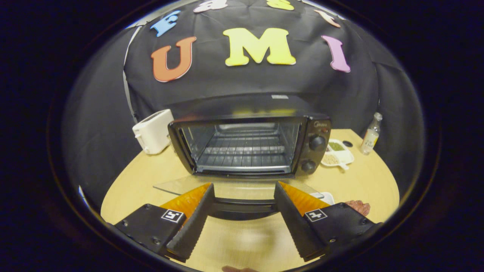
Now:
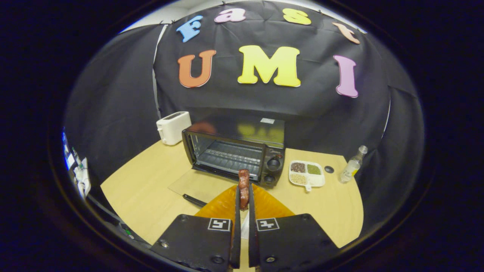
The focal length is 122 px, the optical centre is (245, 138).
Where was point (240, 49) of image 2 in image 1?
[224, 32]
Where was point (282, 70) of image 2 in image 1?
[274, 49]
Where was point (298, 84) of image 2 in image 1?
[293, 62]
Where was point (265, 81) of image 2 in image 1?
[258, 60]
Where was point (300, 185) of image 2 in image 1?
[334, 166]
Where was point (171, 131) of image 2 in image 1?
[153, 136]
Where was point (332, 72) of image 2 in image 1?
[324, 49]
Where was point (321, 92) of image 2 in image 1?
[317, 68]
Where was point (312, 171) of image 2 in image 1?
[335, 148]
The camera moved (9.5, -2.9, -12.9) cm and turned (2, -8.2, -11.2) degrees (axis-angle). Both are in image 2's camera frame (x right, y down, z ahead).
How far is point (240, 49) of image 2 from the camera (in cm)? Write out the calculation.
In image 1: (224, 32)
Lens distortion: too large to triangulate
Depth by eye ≈ 53.1 cm
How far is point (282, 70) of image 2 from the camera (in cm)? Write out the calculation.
In image 1: (274, 49)
Lens distortion: too large to triangulate
Depth by eye ≈ 54.7 cm
